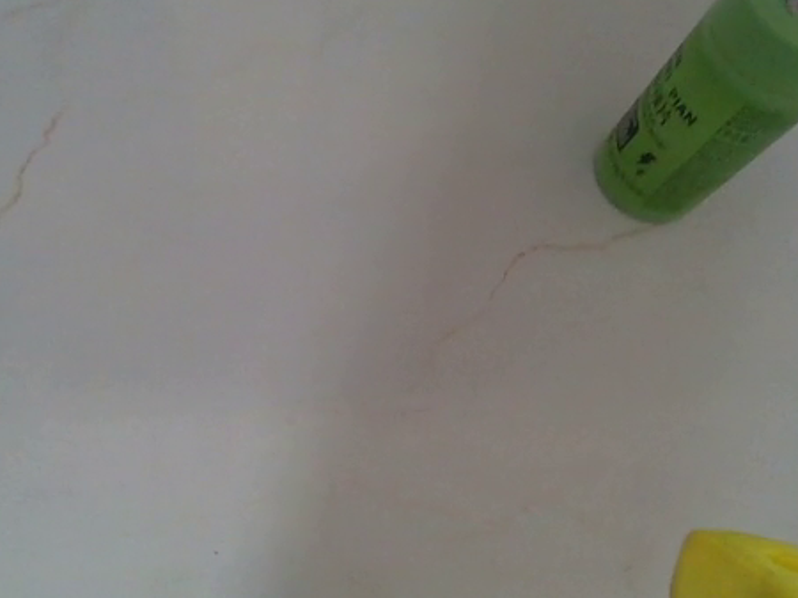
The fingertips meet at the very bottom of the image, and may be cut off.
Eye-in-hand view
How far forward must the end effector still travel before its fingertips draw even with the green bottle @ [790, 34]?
Along the gripper's pointing direction, the green bottle lies ahead of the fingertips by 15.7 centimeters.
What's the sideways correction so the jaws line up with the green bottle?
The lateral shift required before the jaws line up with the green bottle is 14.3 centimeters to the right.
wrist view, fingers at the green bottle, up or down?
In my own camera frame, to point at the green bottle I have to go up.
